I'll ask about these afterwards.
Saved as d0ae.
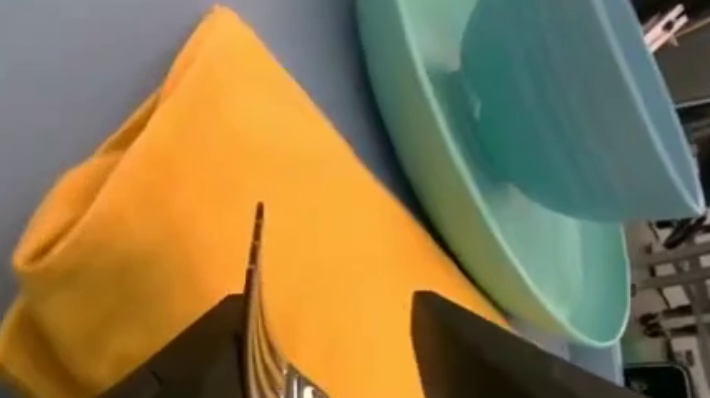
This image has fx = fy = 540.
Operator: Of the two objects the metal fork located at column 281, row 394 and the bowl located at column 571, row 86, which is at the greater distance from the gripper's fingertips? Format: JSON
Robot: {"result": "bowl"}
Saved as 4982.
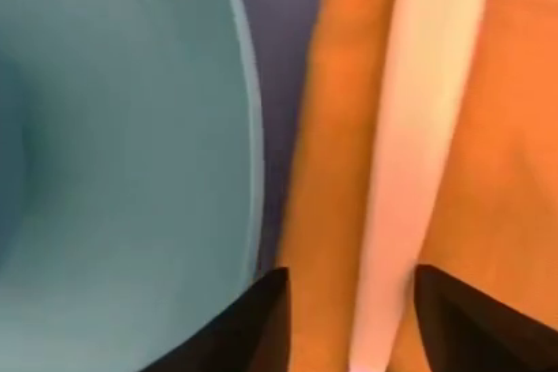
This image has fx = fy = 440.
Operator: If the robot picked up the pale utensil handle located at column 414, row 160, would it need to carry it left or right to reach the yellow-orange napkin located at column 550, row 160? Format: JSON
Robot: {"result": "right"}
